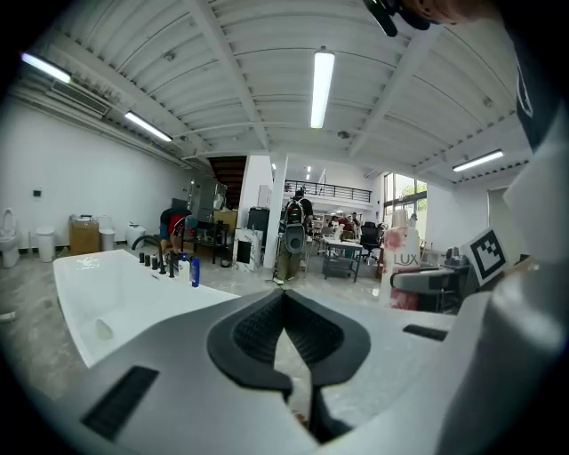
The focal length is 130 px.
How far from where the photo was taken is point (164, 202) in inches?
138.84

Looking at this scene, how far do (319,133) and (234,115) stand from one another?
1.720 meters

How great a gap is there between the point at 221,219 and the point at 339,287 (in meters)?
3.005

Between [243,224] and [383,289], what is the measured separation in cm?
348.8

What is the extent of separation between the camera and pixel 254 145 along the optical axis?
2.952 metres

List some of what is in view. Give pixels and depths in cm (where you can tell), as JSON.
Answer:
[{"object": "held bottle", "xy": [402, 266], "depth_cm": 16.1}, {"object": "bathtub", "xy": [133, 307]}]

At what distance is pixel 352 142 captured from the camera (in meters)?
2.434

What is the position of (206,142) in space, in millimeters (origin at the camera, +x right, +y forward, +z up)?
(-2059, 2981, 2231)

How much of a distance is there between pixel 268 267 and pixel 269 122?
9.439 feet

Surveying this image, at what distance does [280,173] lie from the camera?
2963 mm

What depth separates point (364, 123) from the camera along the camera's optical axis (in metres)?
1.801

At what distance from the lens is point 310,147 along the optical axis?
113.49 inches

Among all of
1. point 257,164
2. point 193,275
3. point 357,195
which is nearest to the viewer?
point 193,275

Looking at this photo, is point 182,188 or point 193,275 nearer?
point 193,275

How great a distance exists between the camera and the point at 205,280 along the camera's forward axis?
188.6 centimetres

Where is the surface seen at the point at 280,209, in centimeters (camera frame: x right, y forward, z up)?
(-6.4, 295.6, 35.9)

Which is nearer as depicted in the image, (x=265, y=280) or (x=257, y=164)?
(x=265, y=280)

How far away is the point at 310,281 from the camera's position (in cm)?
247.3
